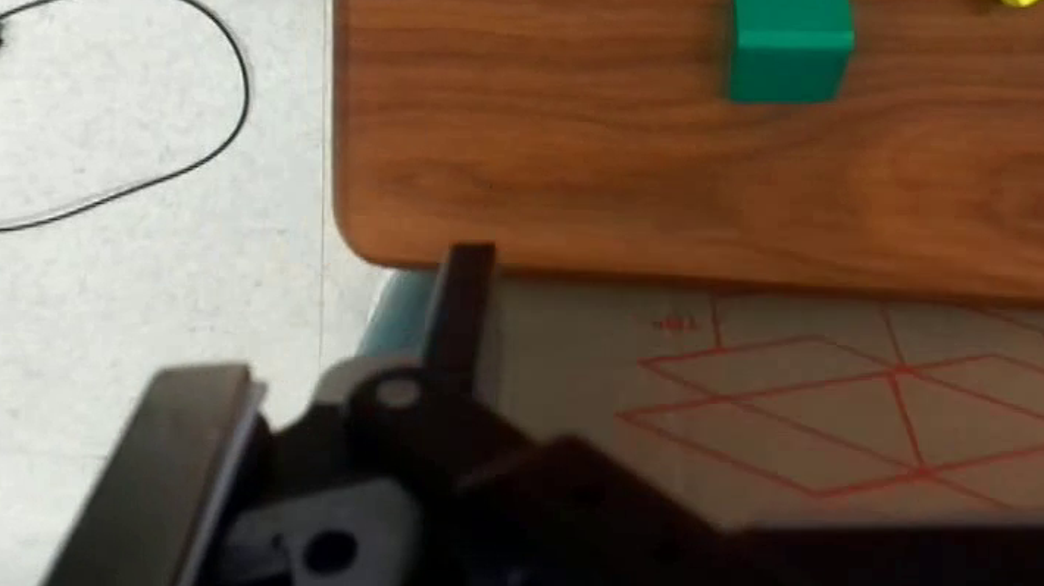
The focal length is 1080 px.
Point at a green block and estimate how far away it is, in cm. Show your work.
Position in the image: (793, 19)
Edges: (733, 29), (853, 29)
Size in pixels = 853 - 733 = 120 px
True size ≈ 2.9 cm
Distance from the camera = focal length * true size / size in pixels = 1080 * 2.9 / 120 = 26.1 cm
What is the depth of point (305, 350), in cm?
110.5
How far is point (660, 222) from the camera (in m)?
0.305
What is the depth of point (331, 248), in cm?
107.8
